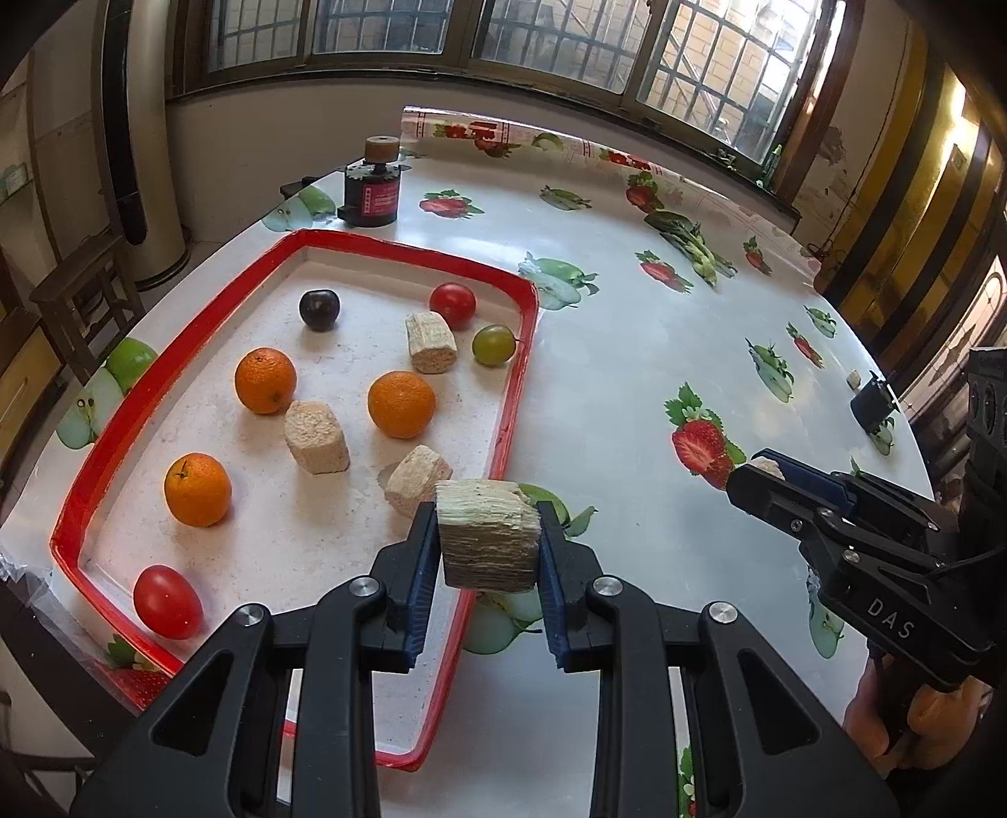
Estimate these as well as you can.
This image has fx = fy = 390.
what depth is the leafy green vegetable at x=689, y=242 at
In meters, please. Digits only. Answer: 0.478
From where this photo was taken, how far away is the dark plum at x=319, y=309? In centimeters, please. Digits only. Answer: 23.1
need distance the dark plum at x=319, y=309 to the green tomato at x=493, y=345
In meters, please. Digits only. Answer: 0.116
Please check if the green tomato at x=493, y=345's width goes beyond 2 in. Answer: No
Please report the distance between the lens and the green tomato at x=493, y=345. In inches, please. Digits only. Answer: 9.5
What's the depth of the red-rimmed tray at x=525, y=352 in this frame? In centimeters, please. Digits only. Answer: 23.1
